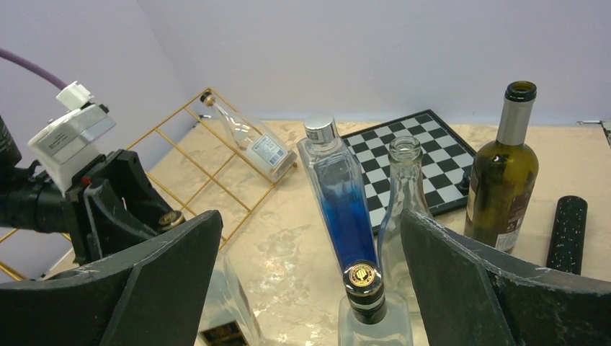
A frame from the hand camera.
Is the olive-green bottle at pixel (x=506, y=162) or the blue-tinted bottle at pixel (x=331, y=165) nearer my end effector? the blue-tinted bottle
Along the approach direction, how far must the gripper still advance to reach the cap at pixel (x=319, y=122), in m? around 0.191 m
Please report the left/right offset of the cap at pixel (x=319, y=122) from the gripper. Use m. right 0.011 m
